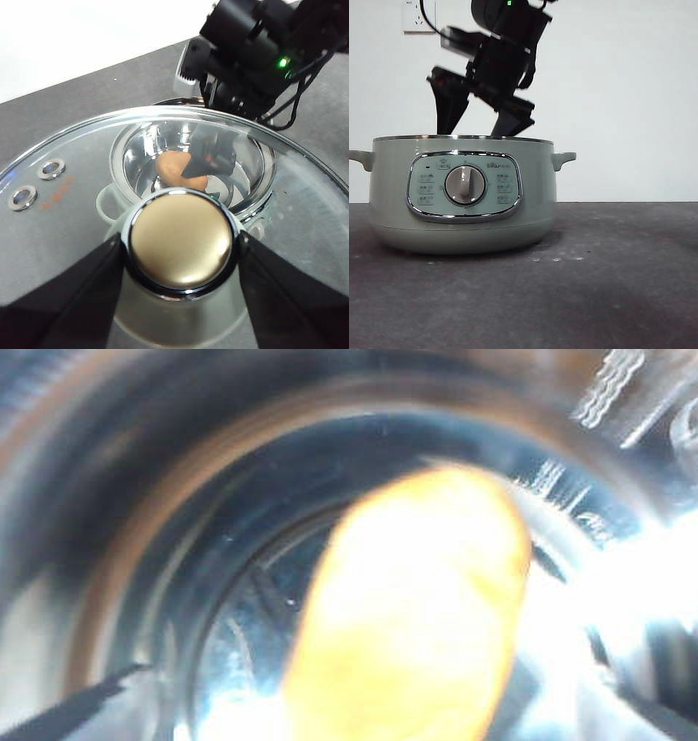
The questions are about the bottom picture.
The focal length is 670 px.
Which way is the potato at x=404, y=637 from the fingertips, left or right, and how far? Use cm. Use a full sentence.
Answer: The TCP must translate sideways to align with the potato at x=404, y=637, by 0.7 cm right.
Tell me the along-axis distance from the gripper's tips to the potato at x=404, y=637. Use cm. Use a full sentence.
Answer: Along where the gripper points, the separation between its tips and the potato at x=404, y=637 is 1.7 cm.
